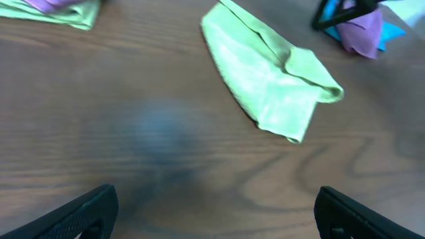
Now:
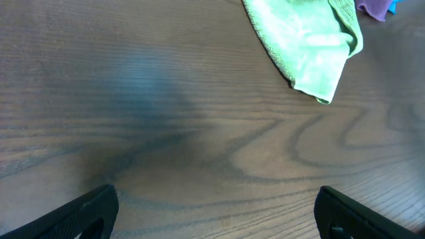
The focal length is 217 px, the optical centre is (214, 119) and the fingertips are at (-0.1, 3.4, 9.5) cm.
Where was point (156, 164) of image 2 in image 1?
[173, 196]
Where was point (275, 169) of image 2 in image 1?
[285, 199]
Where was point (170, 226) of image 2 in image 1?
out of view
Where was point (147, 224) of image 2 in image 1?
out of view
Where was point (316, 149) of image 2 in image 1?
[324, 179]
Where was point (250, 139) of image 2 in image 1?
[257, 171]
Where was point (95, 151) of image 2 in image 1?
[121, 185]
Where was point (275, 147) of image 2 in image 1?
[282, 177]
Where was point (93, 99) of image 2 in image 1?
[118, 141]
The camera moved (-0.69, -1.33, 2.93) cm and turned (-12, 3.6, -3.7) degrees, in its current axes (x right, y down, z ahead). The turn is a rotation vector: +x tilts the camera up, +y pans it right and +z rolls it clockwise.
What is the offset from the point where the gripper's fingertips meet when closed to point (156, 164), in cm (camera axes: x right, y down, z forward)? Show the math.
In image 1: (173, 196)
Lens distortion: small
Corrected for the turn = (173, 196) rotated by (12, -3.6, 3.7) degrees = (158, 145)
Disparity in y = 145 − 164 = -19 px
Pixels from centre = 145 − 119 = 26 px
Depth = (focal length × move down − pixels from centre × move ahead) ÷ disparity = (217 × (-1.33) − 26 × 2.93) ÷ (-19) = (-288.61 − 76.18) ÷ (-19) = -364.79 ÷ (-19) = 19.2 cm
Right of the camera = (x − centre x) × depth ÷ focal length = (156 − 214) × 19.2 ÷ 217 = -5.1 cm
Down from the camera = (y − centre y) × depth ÷ focal length = (164 − 119) × 19.2 ÷ 217 = 4.0 cm
From the fingertips = (right, down, depth) − fingertips = (-5.1, 4.0, 19.2) − (-0.1, 3.4, 9.5) = (-5.0, 0.6, 9.7) cm
Between the fingers? no
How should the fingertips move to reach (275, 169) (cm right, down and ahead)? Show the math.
In image 1: (285, 199)
Lens distortion: small
Corrected for the turn = (285, 199) rotated by (12, -3.6, 3.7) degrees = (263, 153)
Disparity in y = 153 − 169 = -16 px
Pixels from centre = 153 − 119 = 34 px
Depth = (focal length × move down − pixels from centre × move ahead) ÷ disparity = (217 × (-1.33) − 34 × 2.93) ÷ (-16) = (-288.61 − 99.62) ÷ (-16) = -388.23 ÷ (-16) = 24.3 cm
Right of the camera = (x − centre x) × depth ÷ focal length = (275 − 214) × 24.3 ÷ 217 = 6.8 cm
Down from the camera = (y − centre y) × depth ÷ focal length = (169 − 119) × 24.3 ÷ 217 = 5.6 cm
From the fingertips = (right, down, depth) − fingertips = (6.8, 5.6, 24.3) − (-0.1, 3.4, 9.5) = (6.9, 2.2, 14.8) cm
Between the fingers? no
